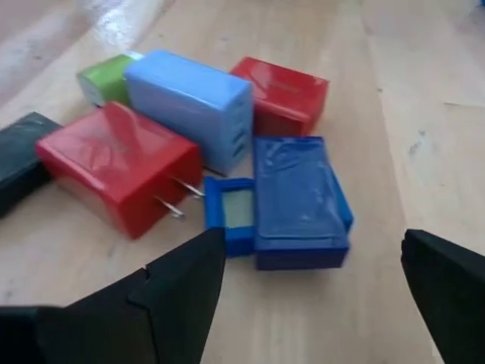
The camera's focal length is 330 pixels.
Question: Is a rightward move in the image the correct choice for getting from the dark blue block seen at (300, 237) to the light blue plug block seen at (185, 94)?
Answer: No

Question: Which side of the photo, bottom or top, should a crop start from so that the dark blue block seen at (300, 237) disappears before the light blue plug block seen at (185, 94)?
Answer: Bottom

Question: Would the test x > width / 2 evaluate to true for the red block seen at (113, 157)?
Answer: No

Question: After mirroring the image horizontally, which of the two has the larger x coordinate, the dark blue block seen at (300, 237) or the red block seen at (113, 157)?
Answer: The red block

